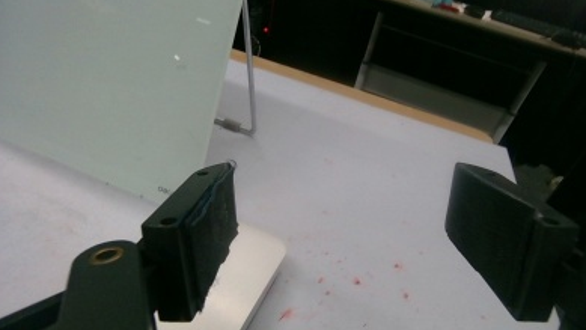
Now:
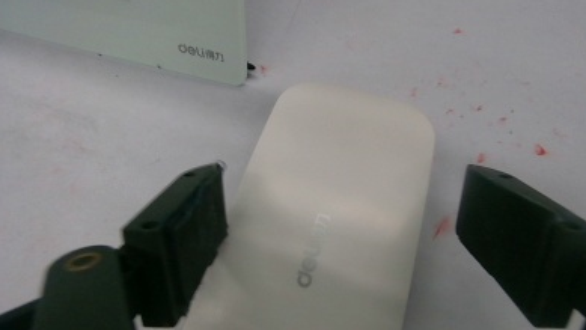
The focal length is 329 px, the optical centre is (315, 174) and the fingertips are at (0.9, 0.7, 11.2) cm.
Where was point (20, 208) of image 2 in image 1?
[9, 258]
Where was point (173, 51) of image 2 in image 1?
[154, 189]
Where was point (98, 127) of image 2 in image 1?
[87, 221]
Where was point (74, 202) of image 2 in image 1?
[51, 260]
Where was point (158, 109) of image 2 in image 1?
[131, 218]
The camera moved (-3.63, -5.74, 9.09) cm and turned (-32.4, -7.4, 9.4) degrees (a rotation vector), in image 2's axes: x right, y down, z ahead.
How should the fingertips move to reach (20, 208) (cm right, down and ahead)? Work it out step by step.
In image 1: (9, 258)
Lens distortion: small
Without the rotation = (9, 258) rotated by (32.4, 7.4, -9.4) degrees = (85, 110)
Shift in y = 110 - 208 = -98 px
Pixels from centre = 110 - 174 = -64 px
Depth = (focal length * move down - pixels from centre * move ahead) / shift = (329 * (-5.74) - (-64) * 9.09) / (-98) = (-1888.46 - (-581.76)) / (-98) = -1306.7 / (-98) = 13.3 cm
Right of the camera ~ -12.1 cm
Down from the camera ~ 1.4 cm
Offset = (right, down, depth) - fingertips = (-12.1, 1.4, 13.3) - (0.9, 0.7, 11.2) = (-13.0, 0.7, 2.1) cm
If I closed now, would that point be between the fingertips? no
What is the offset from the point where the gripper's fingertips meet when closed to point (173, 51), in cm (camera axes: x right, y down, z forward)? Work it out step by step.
In image 1: (154, 189)
Lens distortion: small
Without the rotation = (154, 189) rotated by (32.4, 7.4, -9.4) degrees = (177, 18)
Shift in y = 18 - 51 = -33 px
Pixels from centre = 18 - 174 = -156 px
Depth = (focal length * move down - pixels from centre * move ahead) / shift = (329 * (-5.74) - (-156) * 9.09) / (-33) = (-1888.46 - (-1418.04)) / (-33) = -470.42 / (-33) = 14.3 cm
Right of the camera = (x - centre x) * depth / focal length = (173 - 315) * 14.3 / 329 = -6.2 cm
Down from the camera = (y - centre y) * depth / focal length = (51 - 174) * 14.3 / 329 = -5.3 cm
Offset = (right, down, depth) - fingertips = (-6.2, -5.3, 14.3) - (0.9, 0.7, 11.2) = (-7.1, -6.0, 3.1) cm
If I closed now, would that point be between the fingertips? no
